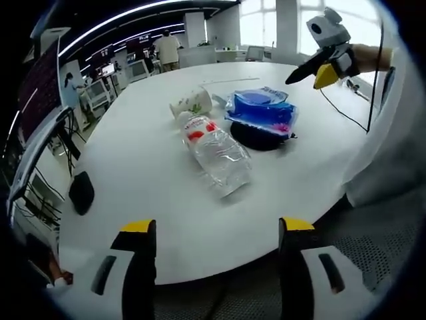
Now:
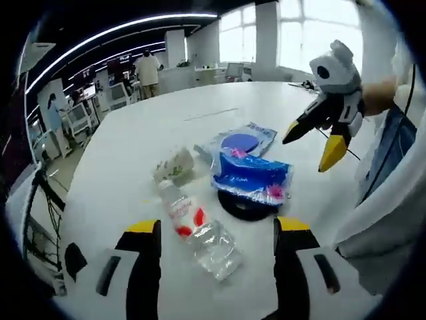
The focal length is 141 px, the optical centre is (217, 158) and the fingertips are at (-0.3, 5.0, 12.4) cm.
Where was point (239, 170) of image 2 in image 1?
[250, 110]
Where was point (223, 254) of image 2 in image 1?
[234, 164]
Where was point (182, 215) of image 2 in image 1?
[196, 125]
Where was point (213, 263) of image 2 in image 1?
[223, 174]
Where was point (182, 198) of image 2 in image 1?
[199, 117]
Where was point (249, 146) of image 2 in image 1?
[262, 101]
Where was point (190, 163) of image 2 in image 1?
[208, 106]
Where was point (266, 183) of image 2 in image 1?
[274, 121]
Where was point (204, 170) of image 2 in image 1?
[220, 113]
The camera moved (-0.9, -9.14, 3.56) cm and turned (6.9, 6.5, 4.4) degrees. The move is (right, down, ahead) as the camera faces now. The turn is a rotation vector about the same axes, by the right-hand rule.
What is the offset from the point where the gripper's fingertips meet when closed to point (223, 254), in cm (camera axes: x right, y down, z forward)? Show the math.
Match in image 1: (234, 164)
Lens distortion: too large to triangulate
Depth by eye ≈ 14.0 cm
Right of the camera ≈ 0.7 cm
Down from the camera ≈ 11.5 cm
From the fingertips = (right, down, depth) - fingertips = (0.7, 11.5, 14.0) - (-0.3, 5.0, 12.4) = (1.0, 6.5, 1.6) cm
Would the fingertips close on that exact spot? no
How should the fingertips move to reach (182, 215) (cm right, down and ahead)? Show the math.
Match in image 1: (196, 125)
Lens distortion: small
Corrected for the turn = (196, 125) rotated by (-6.9, -6.5, -4.4) degrees = (178, 144)
Disparity in y = 144 - 215 = -71 px
Pixels from centre = 144 - 158 = -14 px
Depth = (focal length * move down - pixels from centre * move ahead) / disparity = (141 * (-9.14) - (-14) * 3.56) / (-71) = (-1288.74 - (-49.84)) / (-71) = -1238.9 / (-71) = 17.4 cm
Right of the camera ≈ -4.8 cm
Down from the camera ≈ 7.7 cm
From the fingertips = (right, down, depth) - fingertips = (-4.8, 7.7, 17.4) - (-0.3, 5.0, 12.4) = (-4.5, 2.7, 5.0) cm
Would the fingertips close on that exact spot? no
